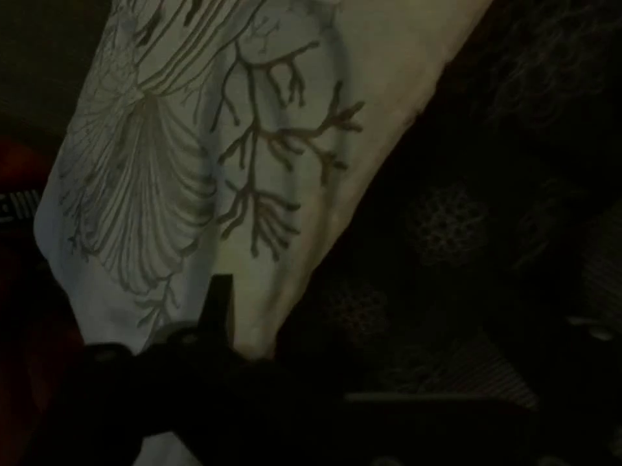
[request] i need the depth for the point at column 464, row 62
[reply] 12.1 in
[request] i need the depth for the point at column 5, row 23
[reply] 19.6 in
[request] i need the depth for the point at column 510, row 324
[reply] 5.9 in
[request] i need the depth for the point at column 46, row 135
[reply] 21.7 in
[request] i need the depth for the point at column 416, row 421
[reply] 3.6 in
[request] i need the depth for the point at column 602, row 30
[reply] 10.9 in
